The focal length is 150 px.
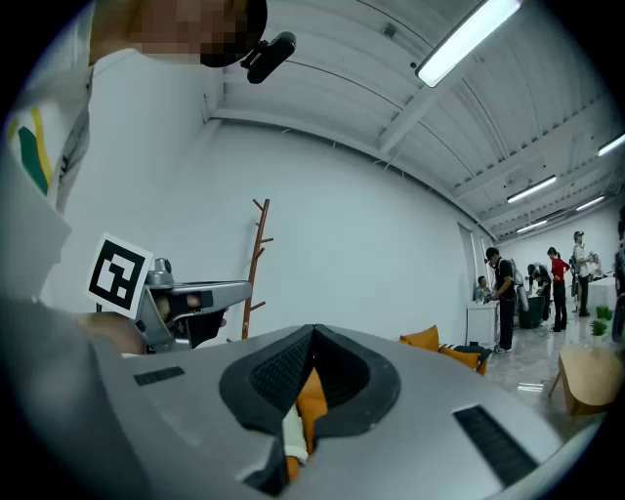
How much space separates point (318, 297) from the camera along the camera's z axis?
1020mm

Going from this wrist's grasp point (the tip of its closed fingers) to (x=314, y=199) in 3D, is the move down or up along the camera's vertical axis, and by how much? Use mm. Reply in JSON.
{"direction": "up", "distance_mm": 475}

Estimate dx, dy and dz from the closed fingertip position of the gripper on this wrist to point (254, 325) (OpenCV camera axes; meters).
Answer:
(-0.374, 0.436, 0.739)

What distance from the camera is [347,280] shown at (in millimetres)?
1123

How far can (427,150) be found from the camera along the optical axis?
1.472 metres

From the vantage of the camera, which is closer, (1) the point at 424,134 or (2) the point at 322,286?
(2) the point at 322,286

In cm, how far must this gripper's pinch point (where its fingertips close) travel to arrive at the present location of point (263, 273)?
90.9

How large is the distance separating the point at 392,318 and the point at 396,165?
1.793 m

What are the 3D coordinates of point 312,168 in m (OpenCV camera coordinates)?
(-0.021, -0.772, 1.315)

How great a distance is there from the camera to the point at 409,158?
1666mm

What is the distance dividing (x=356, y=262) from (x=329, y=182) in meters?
0.787

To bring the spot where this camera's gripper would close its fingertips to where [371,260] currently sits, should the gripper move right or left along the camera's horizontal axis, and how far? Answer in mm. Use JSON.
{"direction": "right", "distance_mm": 510}

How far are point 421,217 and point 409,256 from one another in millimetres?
696

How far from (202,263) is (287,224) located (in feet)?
2.142

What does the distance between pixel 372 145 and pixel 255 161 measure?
1314 mm

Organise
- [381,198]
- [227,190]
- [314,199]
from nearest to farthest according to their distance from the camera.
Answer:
1. [227,190]
2. [314,199]
3. [381,198]

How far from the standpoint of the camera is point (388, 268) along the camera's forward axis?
50.75 inches

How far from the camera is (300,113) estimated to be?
1.220 m

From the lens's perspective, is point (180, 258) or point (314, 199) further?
point (314, 199)

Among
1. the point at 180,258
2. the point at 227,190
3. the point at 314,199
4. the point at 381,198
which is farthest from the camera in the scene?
the point at 381,198

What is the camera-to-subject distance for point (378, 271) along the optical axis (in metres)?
1.241

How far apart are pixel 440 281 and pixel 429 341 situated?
889 millimetres

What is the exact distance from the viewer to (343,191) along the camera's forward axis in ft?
4.441

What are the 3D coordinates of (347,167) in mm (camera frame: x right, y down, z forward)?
(359, -889, 1474)

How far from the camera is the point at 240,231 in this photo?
967 mm

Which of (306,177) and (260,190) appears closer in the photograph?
(260,190)

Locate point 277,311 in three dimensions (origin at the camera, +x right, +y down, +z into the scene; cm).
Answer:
(-23.8, 40.7, 91.4)
